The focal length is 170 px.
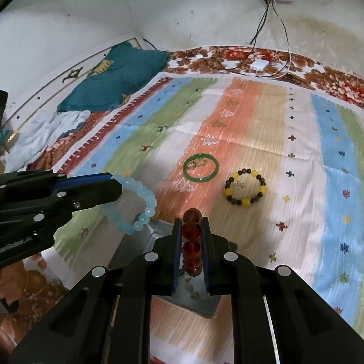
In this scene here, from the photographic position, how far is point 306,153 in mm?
307

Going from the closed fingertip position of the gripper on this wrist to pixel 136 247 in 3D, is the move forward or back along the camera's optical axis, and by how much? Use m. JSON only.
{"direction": "forward", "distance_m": 0.102}

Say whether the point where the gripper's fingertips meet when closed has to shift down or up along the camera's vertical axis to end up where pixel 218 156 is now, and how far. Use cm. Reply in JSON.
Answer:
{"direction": "up", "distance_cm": 9.1}

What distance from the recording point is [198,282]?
21.4cm

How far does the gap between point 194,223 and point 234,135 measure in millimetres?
323

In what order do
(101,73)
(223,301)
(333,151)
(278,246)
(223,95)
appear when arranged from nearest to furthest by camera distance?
(223,301), (278,246), (333,151), (223,95), (101,73)

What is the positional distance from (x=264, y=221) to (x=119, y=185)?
0.747 ft

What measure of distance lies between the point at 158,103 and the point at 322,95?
2.156ft

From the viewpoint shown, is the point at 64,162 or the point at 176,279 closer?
the point at 176,279

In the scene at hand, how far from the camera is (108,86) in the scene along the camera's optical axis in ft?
2.076

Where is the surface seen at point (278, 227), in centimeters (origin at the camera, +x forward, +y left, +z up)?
(23.7, -15.3, -7.2)

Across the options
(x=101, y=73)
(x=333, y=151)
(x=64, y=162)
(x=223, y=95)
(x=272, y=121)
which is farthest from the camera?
(x=101, y=73)

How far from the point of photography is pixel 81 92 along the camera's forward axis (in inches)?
25.64

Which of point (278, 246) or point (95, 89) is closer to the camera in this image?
point (278, 246)

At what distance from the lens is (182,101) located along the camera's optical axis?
54.2cm

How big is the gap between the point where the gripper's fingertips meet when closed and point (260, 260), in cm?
15.2

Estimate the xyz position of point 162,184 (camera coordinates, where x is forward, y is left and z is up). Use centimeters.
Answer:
(33.9, 4.0, -0.4)

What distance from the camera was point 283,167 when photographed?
11.95 inches

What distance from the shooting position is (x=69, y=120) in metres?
0.618

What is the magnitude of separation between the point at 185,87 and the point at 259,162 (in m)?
0.470

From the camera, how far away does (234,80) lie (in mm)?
582

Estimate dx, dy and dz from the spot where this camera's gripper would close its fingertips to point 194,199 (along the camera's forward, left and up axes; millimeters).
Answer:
(175, -13, 7)

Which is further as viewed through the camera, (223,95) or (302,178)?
(223,95)

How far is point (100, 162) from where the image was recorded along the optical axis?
43.1cm

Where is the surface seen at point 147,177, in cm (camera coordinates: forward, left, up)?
(35.8, 7.3, 1.0)

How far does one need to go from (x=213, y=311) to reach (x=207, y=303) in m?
0.062

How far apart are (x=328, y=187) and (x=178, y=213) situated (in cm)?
29.7
